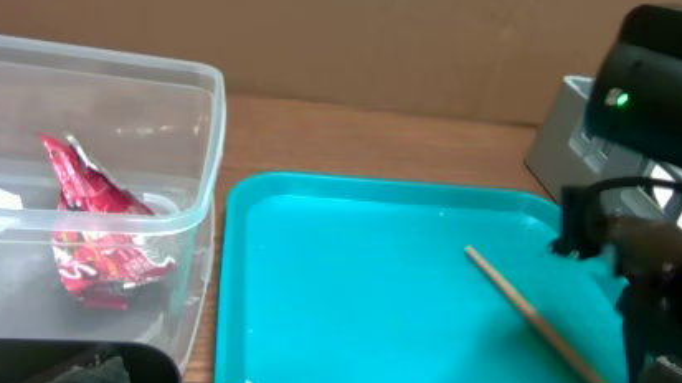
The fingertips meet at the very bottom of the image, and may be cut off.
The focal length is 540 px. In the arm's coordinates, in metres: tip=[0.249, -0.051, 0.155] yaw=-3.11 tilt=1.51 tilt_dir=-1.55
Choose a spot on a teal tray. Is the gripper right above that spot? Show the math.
Teal tray: at (393, 382)
Going straight down, the gripper lands: below the picture
Gap right in the picture ≈ 0.044 m
Gap up in the picture ≈ 0.142 m
Picture right, in the arm's axes = (cos(yaw), sin(yaw)) = (cos(-3.11), sin(-3.11)) = (-1.000, -0.032)
Picture up, in the arm's axes = (-sin(yaw), cos(yaw)) = (0.032, -1.000)
Move = gap right × picture right + gap up × picture up = 0.044 × (-1.000, -0.032) + 0.142 × (0.032, -1.000) = (-0.039, -0.143) m
Goal = tip + move = (0.249, -0.051) + (-0.039, -0.143) = (0.210, -0.194) m
Length of the move = √((-0.039)² + (-0.143)²) = 0.148 m
Lined up (within 0.02 m)? 0.148 ≥ 0.02, so no
